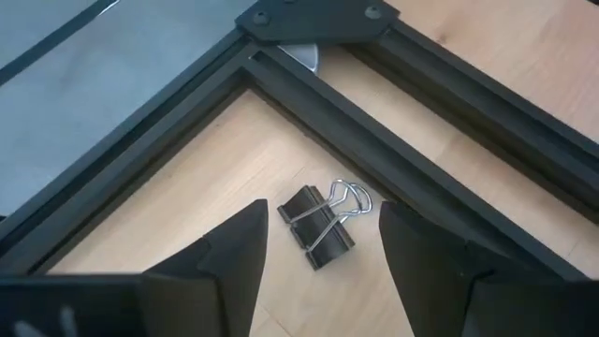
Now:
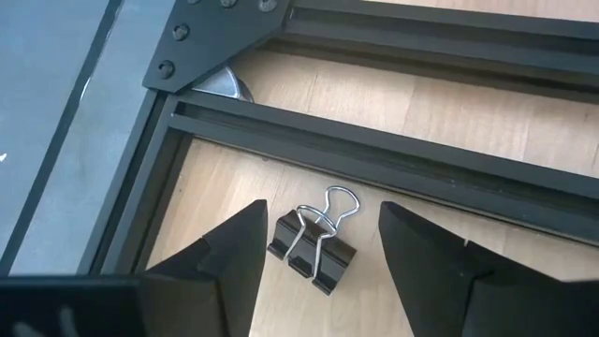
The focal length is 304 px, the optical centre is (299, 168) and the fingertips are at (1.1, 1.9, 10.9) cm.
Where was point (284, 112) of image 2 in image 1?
[348, 102]
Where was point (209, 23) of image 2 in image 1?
[317, 3]
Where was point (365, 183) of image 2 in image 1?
[389, 191]
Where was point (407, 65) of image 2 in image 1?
[462, 120]
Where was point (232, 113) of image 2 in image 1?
[302, 81]
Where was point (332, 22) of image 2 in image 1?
[417, 55]
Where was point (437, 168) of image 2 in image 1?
[455, 205]
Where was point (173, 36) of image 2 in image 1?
out of view
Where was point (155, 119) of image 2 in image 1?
[231, 55]
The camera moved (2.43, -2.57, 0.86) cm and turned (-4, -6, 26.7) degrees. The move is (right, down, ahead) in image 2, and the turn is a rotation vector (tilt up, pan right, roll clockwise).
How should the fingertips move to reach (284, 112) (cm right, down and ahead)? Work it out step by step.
In image 1: (348, 102)
Lens distortion: small
With the camera's turn undone = (348, 102) rotated by (4, 6, -26.7) degrees = (340, 56)
Disparity in x = 340 − 284 = 56 px
Pixels from centre = 340 − 299 = 41 px
Depth = (focal length × move right − pixels from centre × move ahead) / disparity = (304 × 2.43 − 41 × 0.86) / 56 = (738.72 − 35.26) / 56 = 703.46 / 56 = 12.6 cm
Right of the camera = (x − centre x) × depth / focal length = (284 − 299) × 12.6 / 304 = -0.6 cm
Down from the camera = (y − centre y) × depth / focal length = (112 − 168) × 12.6 / 304 = -2.3 cm
From the fingertips = (right, down, depth) − fingertips = (-0.6, -2.3, 12.6) − (1.1, 1.9, 10.9) = (-1.7, -4.2, 1.7) cm
Between the fingers? no
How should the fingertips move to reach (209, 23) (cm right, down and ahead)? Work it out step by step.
In image 1: (317, 3)
Lens distortion: small
With the camera's turn undone = (317, 3) rotated by (4, 6, -26.7) degrees = (265, -22)
Disparity in x = 265 − 209 = 56 px
Pixels from centre = 265 − 299 = -34 px
Depth = (focal length × move right − pixels from centre × move ahead) / disparity = (304 × 2.43 − (-34) × 0.86) / 56 = (738.72 − (-29.24)) / 56 = 767.96 / 56 = 13.7 cm
Right of the camera = (x − centre x) × depth / focal length = (209 − 299) × 13.7 / 304 = -4.1 cm
Down from the camera = (y − centre y) × depth / focal length = (23 − 168) × 13.7 / 304 = -6.5 cm
From the fingertips = (right, down, depth) − fingertips = (-4.1, -6.5, 13.7) − (1.1, 1.9, 10.9) = (-5.2, -8.4, 2.8) cm
Between the fingers? no
